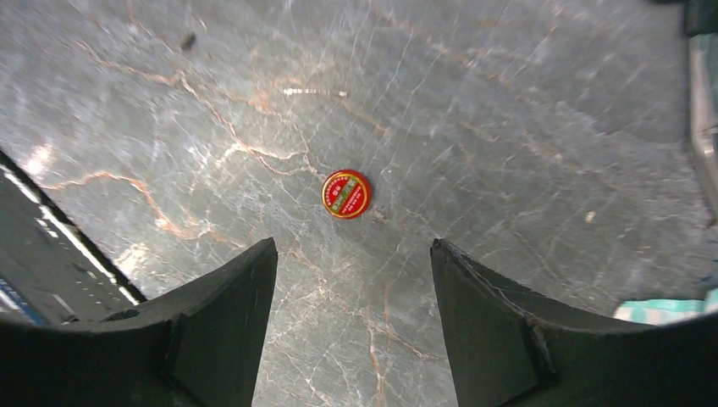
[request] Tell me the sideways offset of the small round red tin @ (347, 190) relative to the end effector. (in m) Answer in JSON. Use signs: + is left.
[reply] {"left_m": 0.003}
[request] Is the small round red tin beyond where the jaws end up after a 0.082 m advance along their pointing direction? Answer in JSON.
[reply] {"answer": false}
